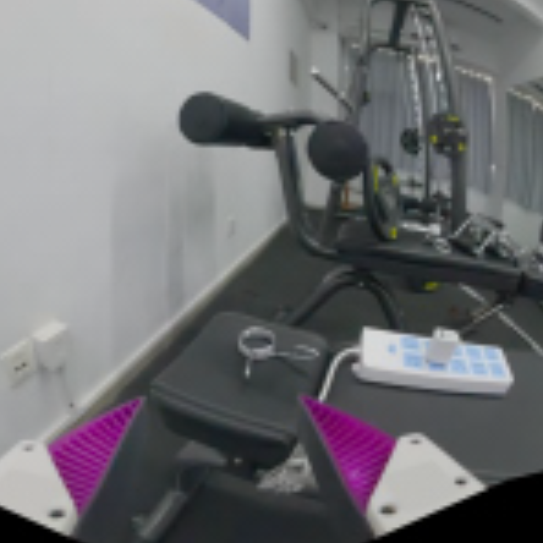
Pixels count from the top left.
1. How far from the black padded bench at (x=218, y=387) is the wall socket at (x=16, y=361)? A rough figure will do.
0.5 m
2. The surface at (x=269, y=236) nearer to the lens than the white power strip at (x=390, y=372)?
No
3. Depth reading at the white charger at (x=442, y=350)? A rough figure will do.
0.4 m
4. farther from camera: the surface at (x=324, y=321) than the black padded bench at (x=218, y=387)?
Yes
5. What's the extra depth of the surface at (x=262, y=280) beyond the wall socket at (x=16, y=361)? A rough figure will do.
1.4 m
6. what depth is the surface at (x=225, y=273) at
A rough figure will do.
1.8 m
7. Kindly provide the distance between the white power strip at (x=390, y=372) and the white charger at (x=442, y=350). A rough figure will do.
0.1 m
